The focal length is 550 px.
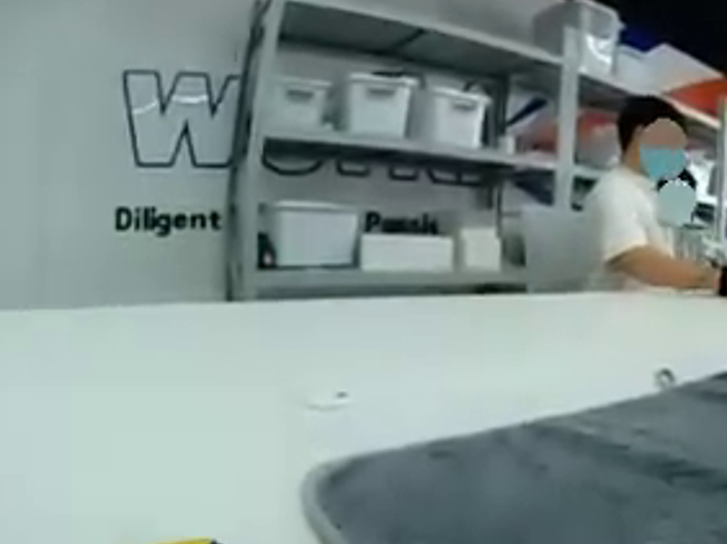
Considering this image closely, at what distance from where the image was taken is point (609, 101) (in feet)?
10.145

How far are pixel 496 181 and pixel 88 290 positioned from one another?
7.623ft

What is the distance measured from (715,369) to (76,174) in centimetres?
258.6

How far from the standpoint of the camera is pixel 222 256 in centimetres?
262.2

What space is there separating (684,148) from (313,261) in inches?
61.89

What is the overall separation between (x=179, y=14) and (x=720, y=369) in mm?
2730

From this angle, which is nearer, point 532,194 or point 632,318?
point 632,318

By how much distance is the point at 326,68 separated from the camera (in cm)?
269.4

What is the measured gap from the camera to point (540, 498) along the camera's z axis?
0.238m

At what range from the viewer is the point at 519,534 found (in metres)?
0.206

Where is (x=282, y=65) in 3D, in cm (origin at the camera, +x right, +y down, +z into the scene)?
(-45.8, -101.5, 260.7)

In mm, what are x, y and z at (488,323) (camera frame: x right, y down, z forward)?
(189, 78, 811)

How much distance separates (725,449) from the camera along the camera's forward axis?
26.7cm

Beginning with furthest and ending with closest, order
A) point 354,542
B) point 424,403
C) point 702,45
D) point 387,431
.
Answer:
point 702,45 > point 424,403 > point 387,431 > point 354,542

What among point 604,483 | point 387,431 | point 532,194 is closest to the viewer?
point 604,483

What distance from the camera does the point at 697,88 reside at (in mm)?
3984

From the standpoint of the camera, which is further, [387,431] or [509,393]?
[509,393]

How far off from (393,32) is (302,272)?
3.843 ft

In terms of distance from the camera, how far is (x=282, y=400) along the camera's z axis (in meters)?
0.424

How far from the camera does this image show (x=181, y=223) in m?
2.540

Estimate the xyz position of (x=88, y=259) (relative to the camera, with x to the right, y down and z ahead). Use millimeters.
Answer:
(-1326, -79, 2362)

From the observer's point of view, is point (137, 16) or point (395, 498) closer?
point (395, 498)

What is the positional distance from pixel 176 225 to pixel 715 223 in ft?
10.989
